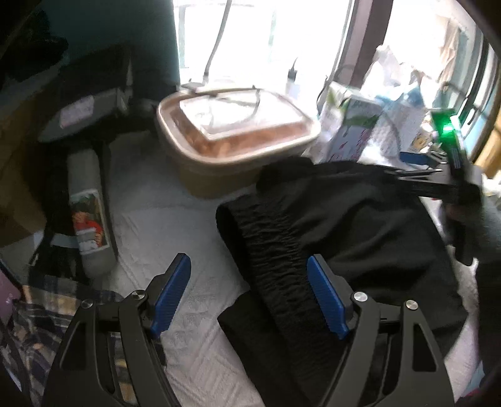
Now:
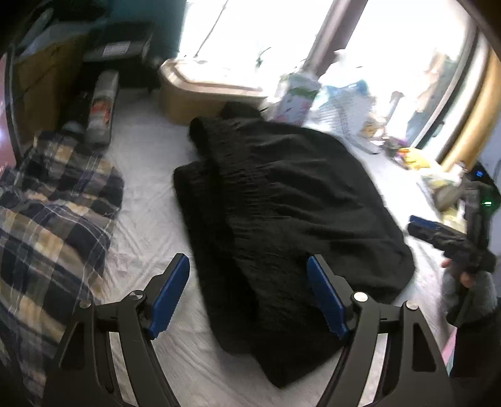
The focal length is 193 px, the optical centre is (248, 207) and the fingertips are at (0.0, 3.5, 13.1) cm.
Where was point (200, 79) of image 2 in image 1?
[220, 131]
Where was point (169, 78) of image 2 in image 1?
[174, 137]
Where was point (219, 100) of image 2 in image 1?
[252, 168]
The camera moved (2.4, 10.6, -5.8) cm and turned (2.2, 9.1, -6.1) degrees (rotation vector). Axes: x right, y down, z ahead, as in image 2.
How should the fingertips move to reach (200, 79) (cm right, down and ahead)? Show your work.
Match in image 1: (220, 131)
Lens distortion: too large to triangulate
Depth: about 20.5 cm
Right of the camera: about -6.3 cm
Down from the camera: about -16.7 cm
Offset = (right, down, depth) - fingertips = (-6.3, -16.7, 20.5) - (0.0, 3.5, 13.1) = (-6.3, -20.2, 7.4) cm
Between the fingers? no
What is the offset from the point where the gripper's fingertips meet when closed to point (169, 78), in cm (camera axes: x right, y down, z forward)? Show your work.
Match in image 1: (174, 137)
Lens distortion: too large to triangulate
Depth: about 18.4 cm
Right of the camera: about -9.7 cm
Down from the camera: about -15.9 cm
Offset = (right, down, depth) - fingertips = (-9.7, -15.9, 18.4) - (0.0, 3.5, 13.1) = (-9.7, -19.4, 5.3) cm
Between the fingers? no
